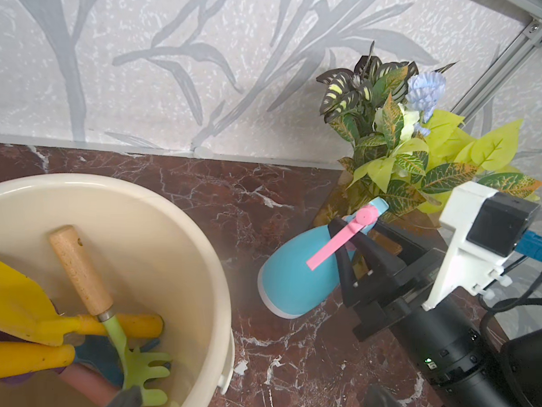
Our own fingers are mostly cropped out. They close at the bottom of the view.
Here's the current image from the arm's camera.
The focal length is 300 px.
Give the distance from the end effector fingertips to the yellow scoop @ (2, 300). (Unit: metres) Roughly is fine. 0.23 metres.
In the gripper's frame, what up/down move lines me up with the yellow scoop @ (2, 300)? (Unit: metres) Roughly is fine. 0.05 metres down.
